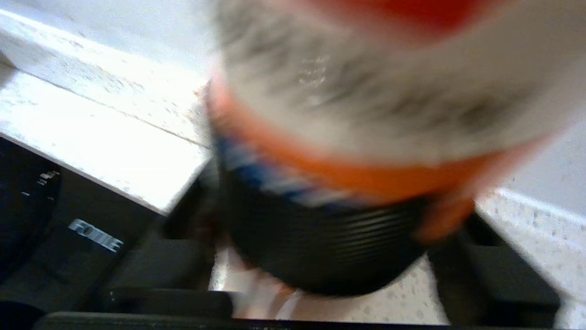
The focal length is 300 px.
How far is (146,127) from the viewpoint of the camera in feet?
0.673

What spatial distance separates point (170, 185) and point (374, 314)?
5.12 inches

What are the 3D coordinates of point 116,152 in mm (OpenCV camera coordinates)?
(-115, -11, 191)

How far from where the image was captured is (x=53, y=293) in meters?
0.143

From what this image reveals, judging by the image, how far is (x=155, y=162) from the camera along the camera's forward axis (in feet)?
0.610

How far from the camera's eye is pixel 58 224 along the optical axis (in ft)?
0.537

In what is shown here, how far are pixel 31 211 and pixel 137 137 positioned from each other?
0.232 feet

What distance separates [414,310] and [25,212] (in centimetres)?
21.6

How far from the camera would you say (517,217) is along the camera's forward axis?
6.46 inches

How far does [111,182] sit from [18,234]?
5.1cm

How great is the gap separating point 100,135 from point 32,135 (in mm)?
48

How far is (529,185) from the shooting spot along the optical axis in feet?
0.534

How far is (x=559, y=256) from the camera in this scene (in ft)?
0.503

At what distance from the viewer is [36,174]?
0.603 feet

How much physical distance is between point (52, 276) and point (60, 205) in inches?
1.69

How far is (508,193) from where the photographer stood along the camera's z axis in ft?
0.555

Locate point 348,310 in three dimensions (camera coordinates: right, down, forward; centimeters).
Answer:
(2.5, 6.6, 13.9)

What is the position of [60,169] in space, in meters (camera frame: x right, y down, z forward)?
(-0.148, 0.000, 0.186)
